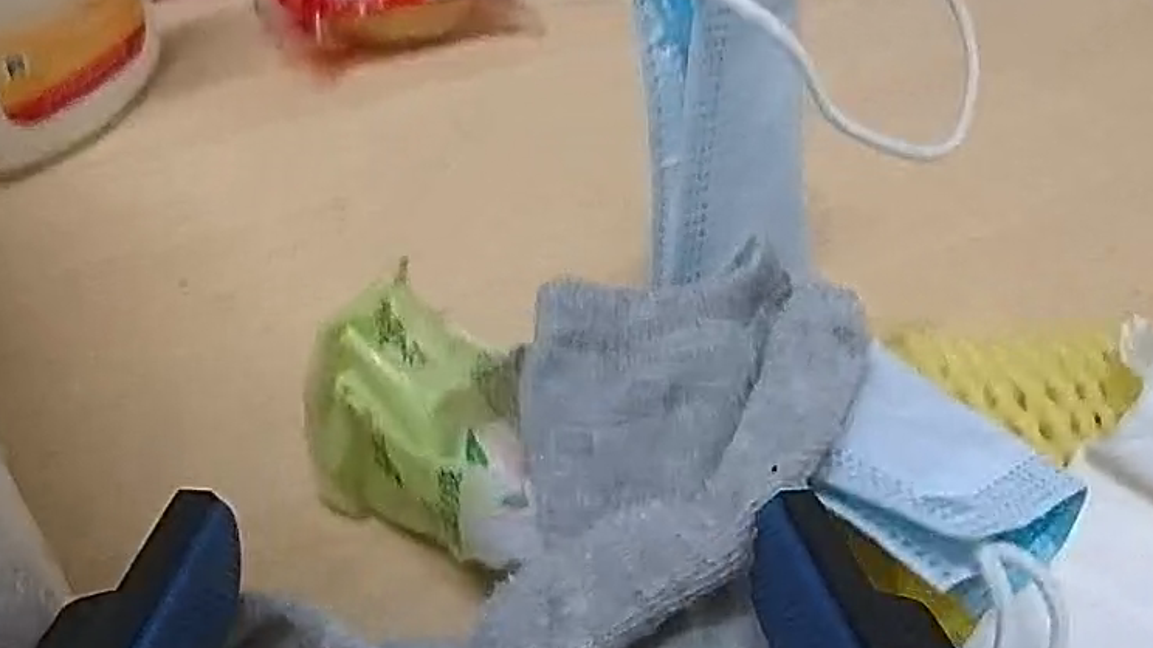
Q: Does nudging the green packet at (402, 419) on its left side, as the camera sees it, move it farther or closer, relative to the grey sock at (580, 574)?
A: closer
Q: Ranking the objects by how close they appear to the image's bottom edge, closest first, does the grey sock at (580, 574) rank above the green packet at (402, 419)?
A: yes
Q: Which would survive longer if the image were gradually cropped from the right: the grey sock at (580, 574) or the green packet at (402, 419)?
A: the green packet
Q: In a left-to-right mirrored copy of this picture, which half holds the flat blue face mask at (952, 481): left or right?
A: left
Q: If the flat blue face mask at (952, 481) were pushed sideways toward the image's middle, would it go right or left?
A: left
Q: If paint floods the photo upward from the bottom, does the grey sock at (580, 574) stay clear of it longer than the green packet at (402, 419)?
A: no
